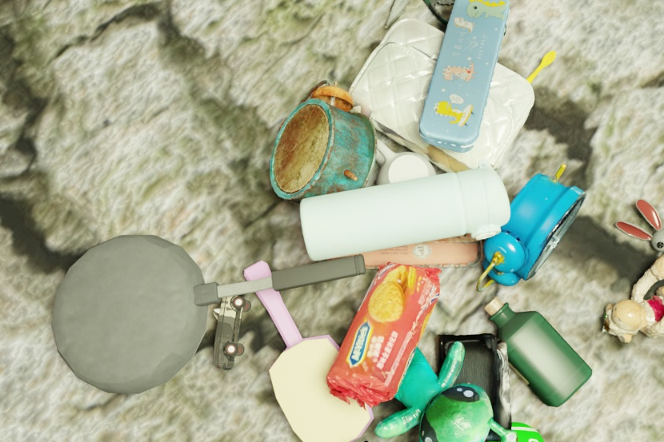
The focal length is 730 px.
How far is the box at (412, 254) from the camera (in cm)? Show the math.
Opposite edges: (364, 266), (480, 246)
Real span parallel to the image plane ≈ 13.3 cm
Span in the image = √((480 − 364)² + (266 − 246)²) = 118 px
Distance from the camera = focal length × real span ÷ span in the image = 730 × 13.3 ÷ 118 = 82.3 cm
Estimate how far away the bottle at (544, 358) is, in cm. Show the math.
Opposite edges: (488, 301), (573, 394)
Real span parallel to the image plane ≈ 13.9 cm
Span in the image = √((573 − 488)² + (394 − 301)²) = 126 px
Distance from the camera = focal length × real span ÷ span in the image = 730 × 13.9 ÷ 126 = 80.5 cm
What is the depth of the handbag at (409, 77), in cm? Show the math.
Opposite edges: (368, 57), (515, 139)
Real span parallel to the image plane ≈ 19.3 cm
Span in the image = √((515 − 368)² + (139 − 57)²) = 168 px
Distance from the camera = focal length × real span ÷ span in the image = 730 × 19.3 ÷ 168 = 83.9 cm
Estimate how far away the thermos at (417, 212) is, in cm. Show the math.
Opposite edges: (302, 235), (509, 198)
Real span parallel to the image plane ≈ 21.3 cm
Span in the image = √((509 − 302)² + (235 − 198)²) = 210 px
Distance from the camera = focal length × real span ÷ span in the image = 730 × 21.3 ÷ 210 = 74.0 cm
